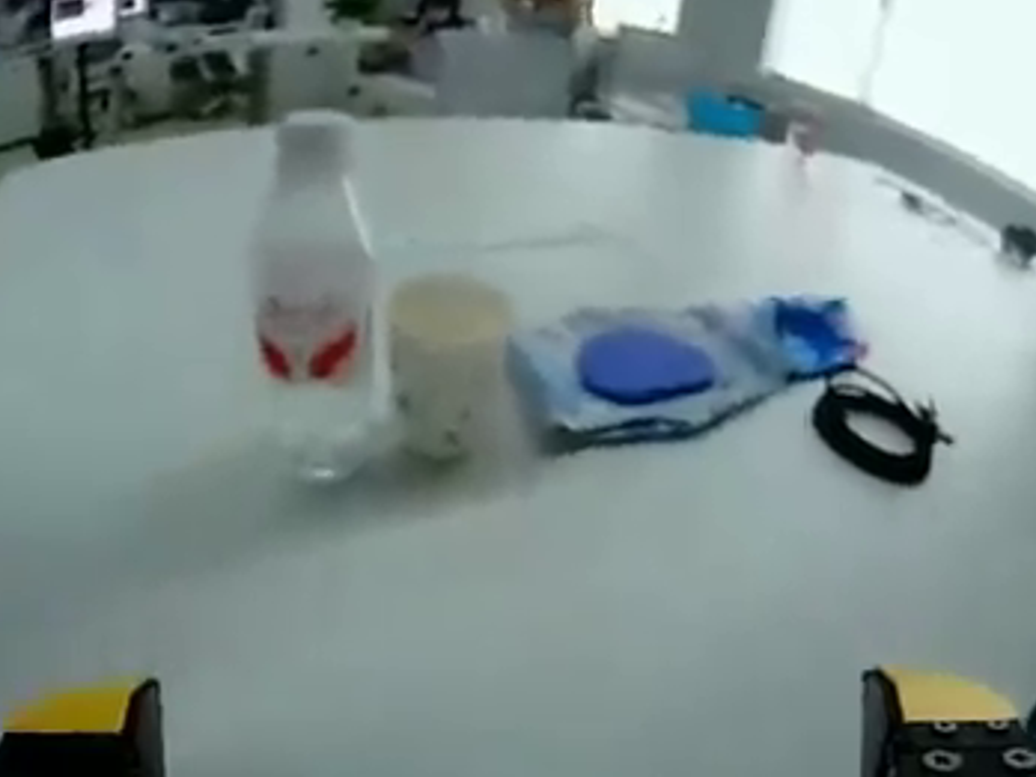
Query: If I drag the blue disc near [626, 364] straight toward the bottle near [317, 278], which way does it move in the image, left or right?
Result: left
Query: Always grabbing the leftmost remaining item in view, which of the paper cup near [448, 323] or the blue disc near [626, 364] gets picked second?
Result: the blue disc
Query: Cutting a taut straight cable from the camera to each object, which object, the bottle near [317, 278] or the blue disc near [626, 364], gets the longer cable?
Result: the blue disc
